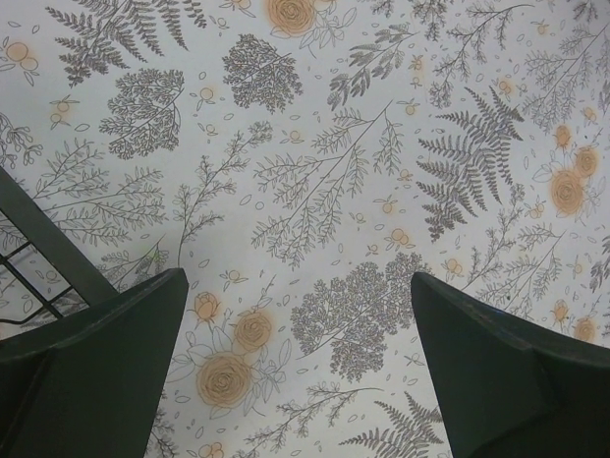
**Point (147, 98) is how far from point (86, 346)?
(1) 23.2 cm (2) 7.7 cm (3) 13.3 cm**
1

**depth from camera for point (461, 234)
(1) 34.4 cm (2) 58.7 cm**
1

**Along the viewing direction, how far away is point (86, 346)?
(1) 17.5 cm (2) 11.9 cm (3) 25.6 cm (4) 8.2 cm**
4

**Which of point (138, 208) or point (554, 413) is the shorter distance from the camera?
(1) point (138, 208) (2) point (554, 413)**
2

**What's the length of the vector from point (461, 234) to point (556, 291)?
(1) 7.4 cm (2) 20.8 cm (3) 4.4 cm (4) 12.4 cm**
4

